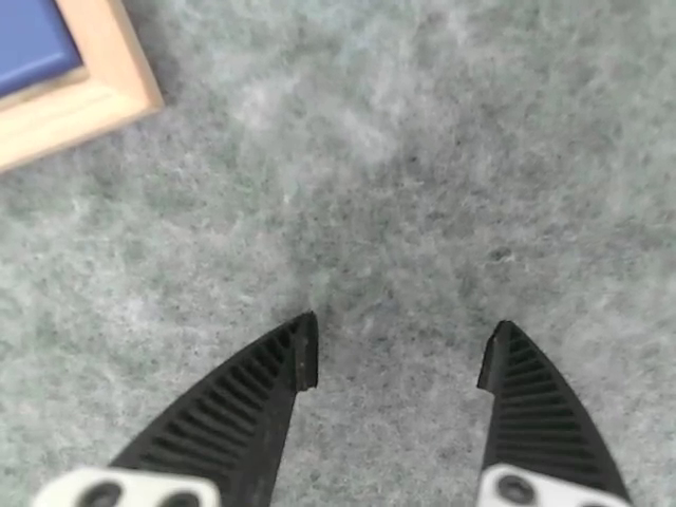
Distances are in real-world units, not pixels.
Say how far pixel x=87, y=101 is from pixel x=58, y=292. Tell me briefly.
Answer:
Pixel x=87, y=101 and pixel x=58, y=292 are 4.8 centimeters apart.
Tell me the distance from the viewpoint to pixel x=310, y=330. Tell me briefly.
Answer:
The distance between the lens and pixel x=310, y=330 is 11.6 centimeters.
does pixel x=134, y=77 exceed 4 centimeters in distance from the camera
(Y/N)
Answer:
Y
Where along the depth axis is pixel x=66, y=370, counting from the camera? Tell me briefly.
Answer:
The range from the camera to pixel x=66, y=370 is 12.2 centimeters.
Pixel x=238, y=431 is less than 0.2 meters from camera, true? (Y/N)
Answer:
Y
